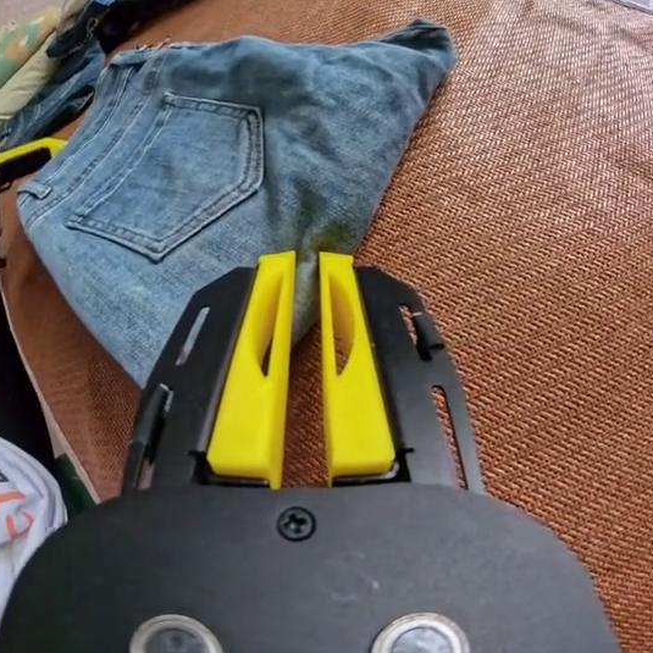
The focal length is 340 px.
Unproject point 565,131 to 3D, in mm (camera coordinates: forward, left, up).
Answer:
(252, -237, 180)

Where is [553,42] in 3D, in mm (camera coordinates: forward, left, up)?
(286, -302, 351)

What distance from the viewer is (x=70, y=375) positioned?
13.19 inches

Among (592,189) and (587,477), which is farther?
(592,189)

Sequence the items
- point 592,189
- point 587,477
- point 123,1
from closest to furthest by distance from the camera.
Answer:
point 587,477
point 592,189
point 123,1

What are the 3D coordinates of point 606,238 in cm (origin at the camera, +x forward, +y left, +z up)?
(21.5, -22.3, 6.0)

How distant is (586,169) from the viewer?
9.32 inches

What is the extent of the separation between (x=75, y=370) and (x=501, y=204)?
461mm

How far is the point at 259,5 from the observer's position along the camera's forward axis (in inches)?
19.62

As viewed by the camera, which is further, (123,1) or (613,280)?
(123,1)

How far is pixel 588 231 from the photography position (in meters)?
0.22

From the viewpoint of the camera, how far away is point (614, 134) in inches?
9.22

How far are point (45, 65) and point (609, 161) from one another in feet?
5.23

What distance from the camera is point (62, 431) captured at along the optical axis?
32.7cm

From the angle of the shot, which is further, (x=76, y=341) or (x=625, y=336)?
(x=76, y=341)

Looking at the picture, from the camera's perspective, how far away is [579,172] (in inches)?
9.38

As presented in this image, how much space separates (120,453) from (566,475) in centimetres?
36.3

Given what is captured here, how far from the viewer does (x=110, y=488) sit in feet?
0.94

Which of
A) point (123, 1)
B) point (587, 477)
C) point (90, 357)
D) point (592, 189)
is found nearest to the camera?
point (587, 477)

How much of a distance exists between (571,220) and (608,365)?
0.12 metres

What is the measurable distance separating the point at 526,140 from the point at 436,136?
3.51 inches

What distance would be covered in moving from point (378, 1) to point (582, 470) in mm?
664

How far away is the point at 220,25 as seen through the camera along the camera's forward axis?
51.3 centimetres
